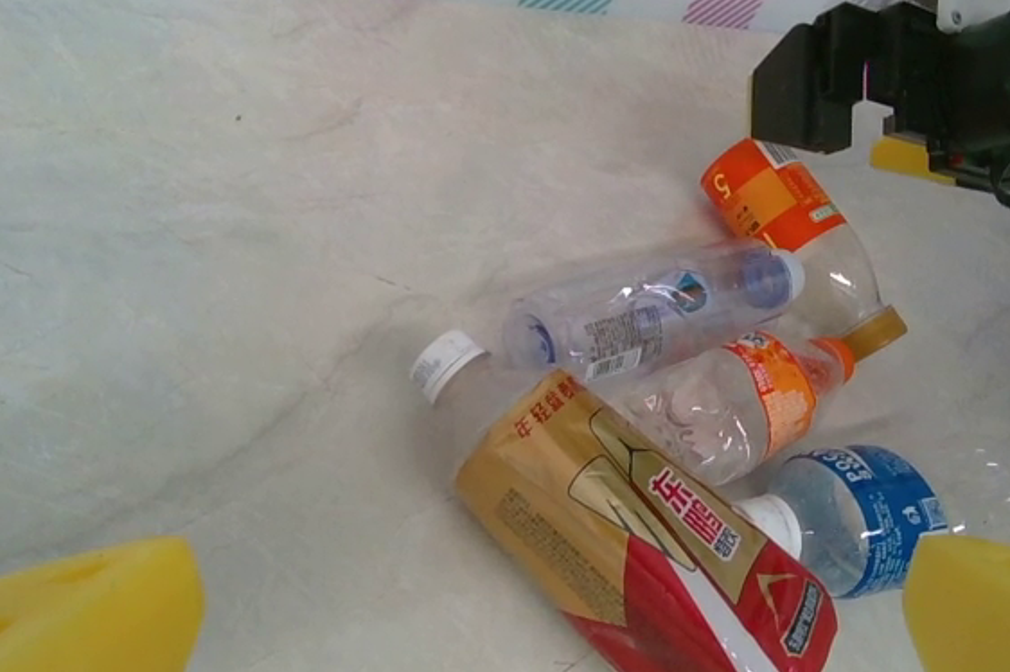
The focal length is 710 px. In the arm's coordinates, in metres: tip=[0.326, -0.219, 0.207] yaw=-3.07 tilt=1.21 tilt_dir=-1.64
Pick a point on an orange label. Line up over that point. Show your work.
Orange label: pixel (766, 198)
Spot straight below the gripper: below the picture
Error right in the picture: about 0.193 m
Error up in the picture: about 0.307 m
Picture right, in the arm's axes = (cos(yaw), sin(yaw)) = (cos(-3.07), sin(-3.07)) = (-0.997, -0.072)
Picture up, in the arm's axes = (-sin(yaw), cos(yaw)) = (0.072, -0.997)
Move = error right * picture right + error up * picture up = 0.193 * (-0.997, -0.072) + 0.307 * (0.072, -0.997) = (-0.170, -0.320) m
Goal = tip + move = (0.326, -0.219) + (-0.170, -0.320) = (0.156, -0.539) m
Distance to move = sqrt((-0.170)^2 + (-0.320)^2) = 0.362 m
Lined up before the move (within 0.02 m)? 0.362 >= 0.02, so no
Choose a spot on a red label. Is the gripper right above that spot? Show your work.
Red label: pixel (701, 568)
Spot straight below the gripper: below the picture
Error right in the picture: about 0.098 m
Error up in the picture: about 0.057 m
Picture right, in the arm's axes = (cos(yaw), sin(yaw)) = (cos(-3.07), sin(-3.07)) = (-0.997, -0.072)
Picture up, in the arm's axes = (-sin(yaw), cos(yaw)) = (0.072, -0.997)
Move = error right * picture right + error up * picture up = 0.098 * (-0.997, -0.072) + 0.057 * (0.072, -0.997) = (-0.094, -0.064) m
Goal = tip + move = (0.326, -0.219) + (-0.094, -0.064) = (0.232, -0.283) m
Distance to move = sqrt((-0.094)^2 + (-0.064)^2) = 0.114 m
Lined up (within 0.02 m)? 0.114 >= 0.02, so no
